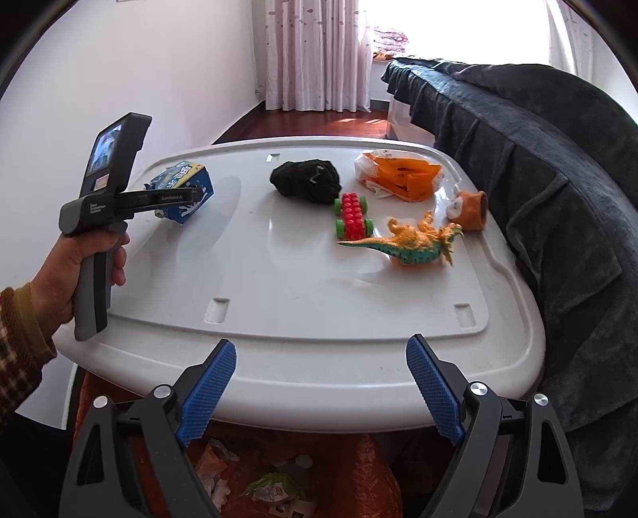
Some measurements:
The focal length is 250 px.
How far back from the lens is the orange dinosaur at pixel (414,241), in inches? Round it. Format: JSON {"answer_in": 8}
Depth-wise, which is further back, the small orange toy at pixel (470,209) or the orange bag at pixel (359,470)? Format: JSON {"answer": "small orange toy"}
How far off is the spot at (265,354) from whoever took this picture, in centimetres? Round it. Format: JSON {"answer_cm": 18}
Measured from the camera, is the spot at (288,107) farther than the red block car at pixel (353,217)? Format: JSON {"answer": true}
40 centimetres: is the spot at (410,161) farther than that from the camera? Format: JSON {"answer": false}
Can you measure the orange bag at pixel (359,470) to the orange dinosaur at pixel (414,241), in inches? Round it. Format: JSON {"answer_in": 8}
